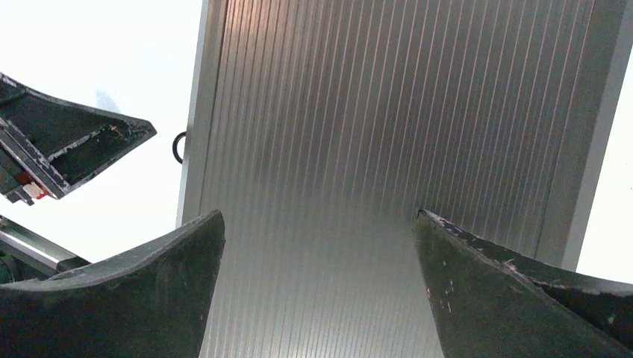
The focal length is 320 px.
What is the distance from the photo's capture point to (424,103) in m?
0.147

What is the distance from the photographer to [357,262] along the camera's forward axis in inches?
6.31

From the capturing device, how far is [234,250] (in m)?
0.175

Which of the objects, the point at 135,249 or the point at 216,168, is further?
the point at 216,168

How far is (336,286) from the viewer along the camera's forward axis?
0.164 m

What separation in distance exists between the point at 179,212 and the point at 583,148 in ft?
0.661

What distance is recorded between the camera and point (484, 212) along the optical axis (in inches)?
5.68

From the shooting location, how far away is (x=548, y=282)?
0.067 m

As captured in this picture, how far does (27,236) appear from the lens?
0.344 metres

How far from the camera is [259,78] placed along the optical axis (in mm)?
166

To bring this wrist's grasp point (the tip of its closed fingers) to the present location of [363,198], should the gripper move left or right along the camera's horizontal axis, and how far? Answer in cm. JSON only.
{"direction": "right", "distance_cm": 2.2}

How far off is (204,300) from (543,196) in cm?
14.8

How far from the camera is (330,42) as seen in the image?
15.6 centimetres

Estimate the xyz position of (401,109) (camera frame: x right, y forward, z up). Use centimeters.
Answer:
(3.9, 14.9, 3.3)

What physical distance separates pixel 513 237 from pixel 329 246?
0.085m

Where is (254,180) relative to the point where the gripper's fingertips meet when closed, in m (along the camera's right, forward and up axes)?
(-0.034, 0.021, 0.017)

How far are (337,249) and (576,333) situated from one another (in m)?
0.112

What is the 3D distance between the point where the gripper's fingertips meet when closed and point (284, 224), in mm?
27

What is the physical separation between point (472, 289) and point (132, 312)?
90 mm

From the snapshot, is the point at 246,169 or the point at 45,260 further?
the point at 45,260

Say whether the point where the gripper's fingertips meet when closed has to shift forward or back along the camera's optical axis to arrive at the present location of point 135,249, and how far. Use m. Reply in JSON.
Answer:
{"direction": "back", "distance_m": 0.053}

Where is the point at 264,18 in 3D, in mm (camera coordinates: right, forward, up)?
(-28, 163, 83)

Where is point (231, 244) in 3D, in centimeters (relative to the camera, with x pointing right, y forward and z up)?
(-4.8, 17.5, -3.5)

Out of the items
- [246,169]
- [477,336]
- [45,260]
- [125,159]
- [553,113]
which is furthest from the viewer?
[45,260]

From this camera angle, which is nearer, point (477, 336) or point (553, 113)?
point (477, 336)

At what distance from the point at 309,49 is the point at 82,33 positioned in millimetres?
288

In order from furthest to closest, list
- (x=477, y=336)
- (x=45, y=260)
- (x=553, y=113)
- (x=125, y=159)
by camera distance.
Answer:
(x=45, y=260) > (x=125, y=159) > (x=553, y=113) > (x=477, y=336)
